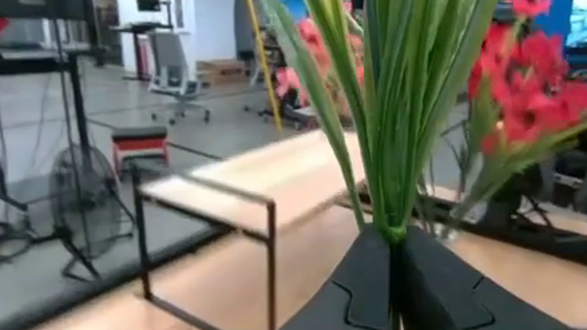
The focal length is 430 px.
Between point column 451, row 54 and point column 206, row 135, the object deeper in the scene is point column 206, row 135.
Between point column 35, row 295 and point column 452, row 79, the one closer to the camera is point column 452, row 79.
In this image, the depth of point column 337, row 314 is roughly 6.2 cm.
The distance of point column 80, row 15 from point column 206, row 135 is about 195.9 cm.
